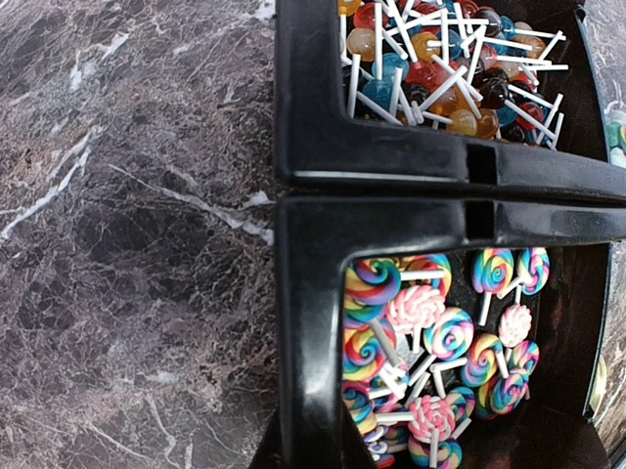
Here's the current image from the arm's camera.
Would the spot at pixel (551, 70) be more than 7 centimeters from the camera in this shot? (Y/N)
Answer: Y
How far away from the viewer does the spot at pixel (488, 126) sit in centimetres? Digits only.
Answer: 13.0
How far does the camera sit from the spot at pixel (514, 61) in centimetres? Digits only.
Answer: 13.3
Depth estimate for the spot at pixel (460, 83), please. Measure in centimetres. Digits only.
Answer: 12.6
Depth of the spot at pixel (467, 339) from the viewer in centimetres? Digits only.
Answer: 13.5
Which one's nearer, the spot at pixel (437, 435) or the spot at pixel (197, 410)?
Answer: spot at pixel (437, 435)
